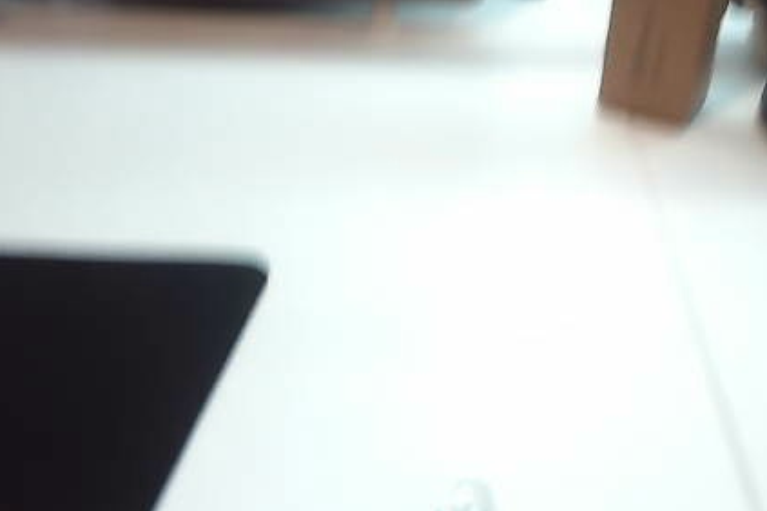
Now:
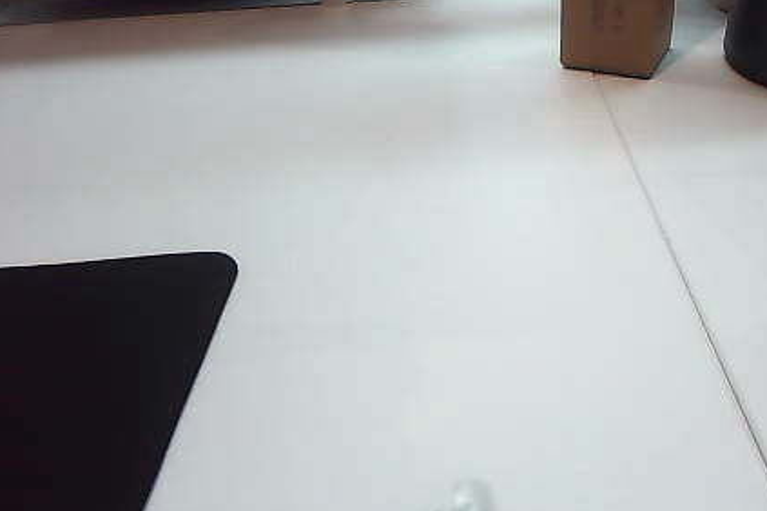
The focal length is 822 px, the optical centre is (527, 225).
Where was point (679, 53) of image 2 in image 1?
[716, 103]
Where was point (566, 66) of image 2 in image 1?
[604, 106]
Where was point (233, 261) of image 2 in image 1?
[262, 265]
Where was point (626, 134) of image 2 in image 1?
[655, 182]
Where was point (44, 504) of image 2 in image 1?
[61, 488]
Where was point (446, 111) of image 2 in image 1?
[482, 139]
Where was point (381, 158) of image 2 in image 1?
[415, 179]
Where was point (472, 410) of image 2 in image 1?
[479, 443]
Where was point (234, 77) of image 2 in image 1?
[280, 81]
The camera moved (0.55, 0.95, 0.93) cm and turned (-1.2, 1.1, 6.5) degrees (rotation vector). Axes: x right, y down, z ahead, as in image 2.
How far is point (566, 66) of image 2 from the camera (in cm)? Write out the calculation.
In image 1: (604, 106)
Lens distortion: small
Corrected for the turn = (604, 106) rotated by (1.2, -1.1, -6.5) degrees = (573, 82)
Disparity in y = 82 − 66 = 16 px
Pixels from centre = 82 − 225 = -143 px
Depth = (focal length × move down − pixels from centre × move ahead) / disparity = (822 × 0.95 − (-143) × 0.93) / 16 = (780.9 − (-132.99)) / 16 = 913.89 / 16 = 57.1 cm
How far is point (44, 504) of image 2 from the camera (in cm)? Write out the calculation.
In image 1: (61, 488)
Lens distortion: small
Corrected for the turn = (61, 488) rotated by (1.2, -1.1, -6.5) degrees = (75, 524)
Disparity in x = 75 − 44 = 31 px
Pixels from centre = 75 − 527 = -452 px
Depth = (focal length × move right − pixels from centre × move ahead) / disparity = (822 × 0.55 − (-452) × 0.93) / 31 = (452.1 − (-420.36)) / 31 = 872.46 / 31 = 28.1 cm
